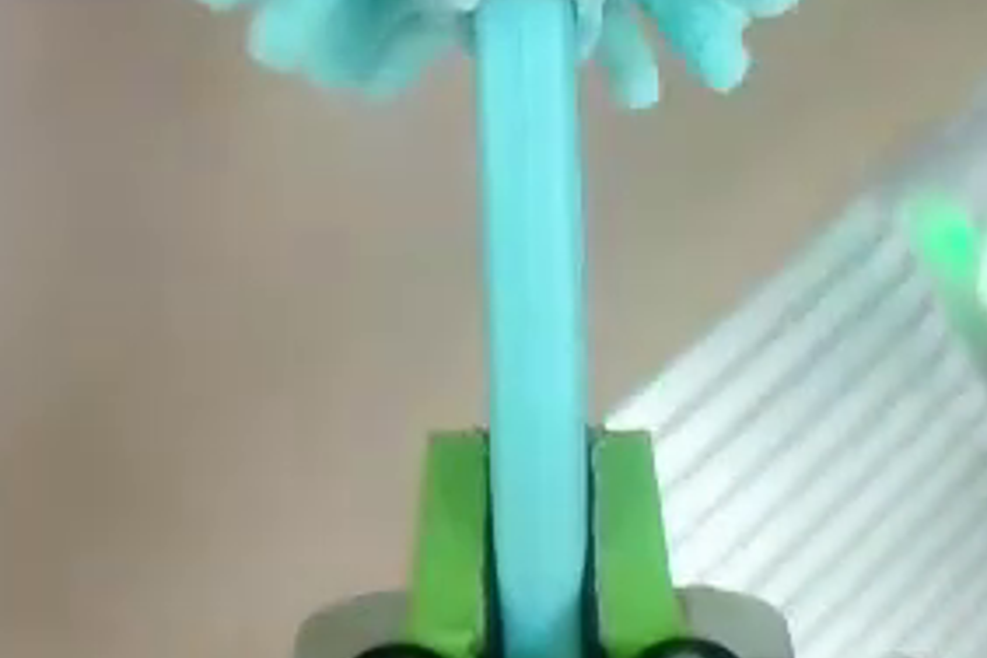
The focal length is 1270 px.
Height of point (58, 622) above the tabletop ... 0 centimeters
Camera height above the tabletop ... 44 centimeters
